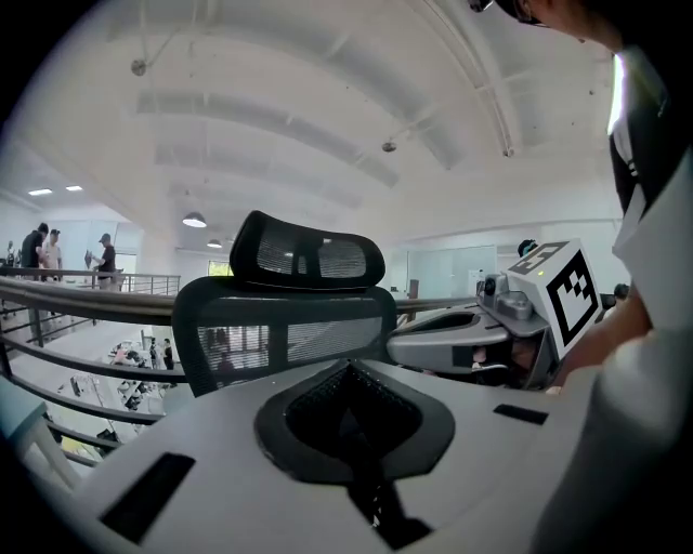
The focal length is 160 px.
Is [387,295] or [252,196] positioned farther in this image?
[252,196]

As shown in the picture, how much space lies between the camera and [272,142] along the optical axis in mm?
2430

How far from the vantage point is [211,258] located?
502.9 centimetres

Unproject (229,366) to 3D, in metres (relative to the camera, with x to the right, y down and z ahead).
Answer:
(-0.200, 0.152, 0.222)

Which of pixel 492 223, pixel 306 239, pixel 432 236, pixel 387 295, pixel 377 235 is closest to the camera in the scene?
pixel 306 239

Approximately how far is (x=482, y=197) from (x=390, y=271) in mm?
3147

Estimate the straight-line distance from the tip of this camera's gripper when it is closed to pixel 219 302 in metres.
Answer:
0.24

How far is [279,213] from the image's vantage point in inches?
188.16

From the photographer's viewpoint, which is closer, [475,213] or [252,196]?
[475,213]

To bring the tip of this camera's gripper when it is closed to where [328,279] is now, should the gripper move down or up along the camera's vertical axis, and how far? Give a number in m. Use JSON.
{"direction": "up", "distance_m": 0.047}

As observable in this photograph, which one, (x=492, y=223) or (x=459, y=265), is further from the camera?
(x=459, y=265)

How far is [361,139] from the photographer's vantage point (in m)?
2.44

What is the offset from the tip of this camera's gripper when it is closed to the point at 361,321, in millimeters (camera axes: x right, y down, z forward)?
(32, 73, 339)

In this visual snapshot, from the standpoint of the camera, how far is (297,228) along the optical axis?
14.93 inches

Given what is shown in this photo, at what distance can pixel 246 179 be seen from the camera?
325.1 centimetres

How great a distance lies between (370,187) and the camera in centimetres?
381.1

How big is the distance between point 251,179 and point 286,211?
60.27 inches

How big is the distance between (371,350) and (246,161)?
4.22 m

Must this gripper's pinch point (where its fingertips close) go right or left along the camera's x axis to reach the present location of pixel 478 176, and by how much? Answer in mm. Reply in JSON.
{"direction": "right", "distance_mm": 2372}

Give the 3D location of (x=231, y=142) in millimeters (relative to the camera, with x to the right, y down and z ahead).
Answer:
(-2212, -2587, 2194)

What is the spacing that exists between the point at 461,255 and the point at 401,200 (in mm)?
2172

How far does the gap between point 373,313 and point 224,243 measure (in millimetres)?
6388

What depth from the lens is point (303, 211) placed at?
15.656 feet

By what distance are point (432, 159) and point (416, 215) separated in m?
1.20

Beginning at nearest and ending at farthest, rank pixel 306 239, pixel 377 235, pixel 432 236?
pixel 306 239 < pixel 432 236 < pixel 377 235

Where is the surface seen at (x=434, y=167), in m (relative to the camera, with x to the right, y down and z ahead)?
(1.840, -2.310, 2.803)

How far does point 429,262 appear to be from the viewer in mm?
4486
